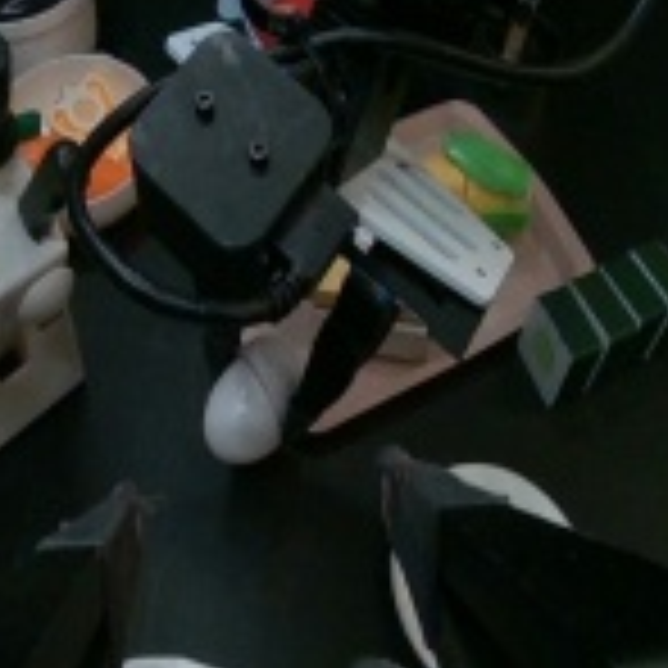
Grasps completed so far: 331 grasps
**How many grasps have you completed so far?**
I have completed 331 grasps so far.

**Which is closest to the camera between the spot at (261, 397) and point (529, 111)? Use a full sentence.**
Depth-wise, of the spot at (261, 397) and point (529, 111), the nearer is the spot at (261, 397).

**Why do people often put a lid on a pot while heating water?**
A lid keeps the heat in, so the water boils sooner.

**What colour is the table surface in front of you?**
black

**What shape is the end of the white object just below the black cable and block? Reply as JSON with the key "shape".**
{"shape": "rounded"}

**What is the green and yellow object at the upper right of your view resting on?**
the pink tray

